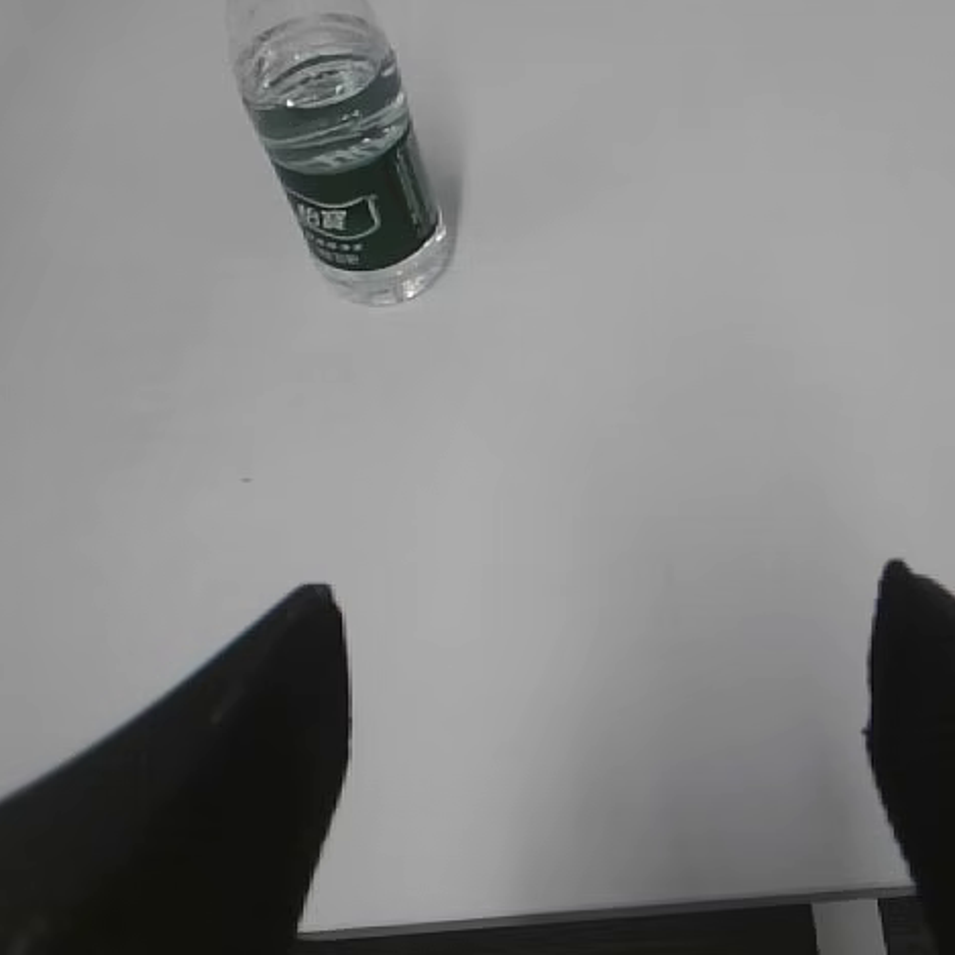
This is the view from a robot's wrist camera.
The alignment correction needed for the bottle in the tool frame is 0.098 m to the left and 0.040 m up.
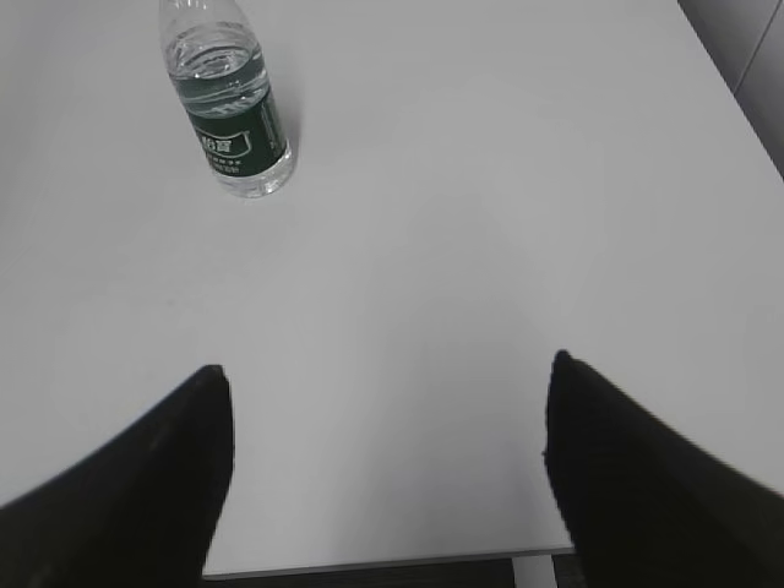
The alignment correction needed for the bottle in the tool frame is 0.098 m to the left and 0.039 m up.
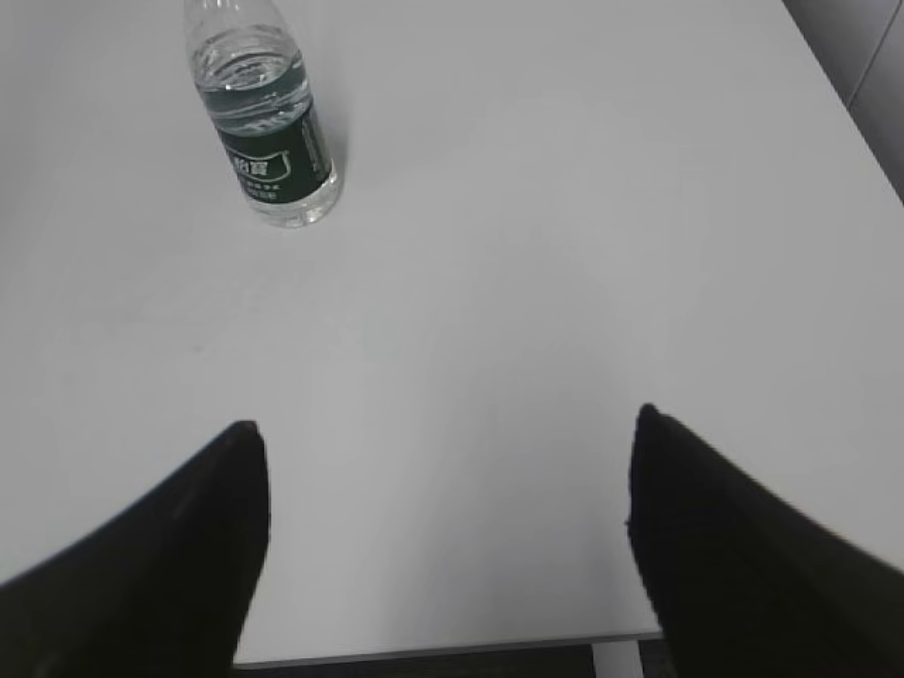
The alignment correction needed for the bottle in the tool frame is 0.098 m to the left and 0.042 m up.
